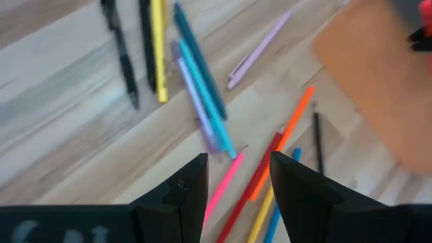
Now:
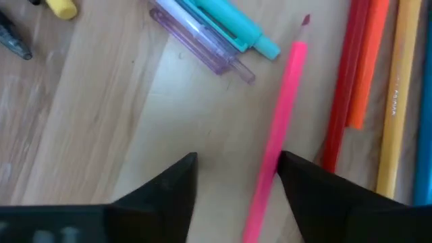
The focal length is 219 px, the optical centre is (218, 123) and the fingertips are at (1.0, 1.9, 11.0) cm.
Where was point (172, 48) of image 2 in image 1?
[193, 136]
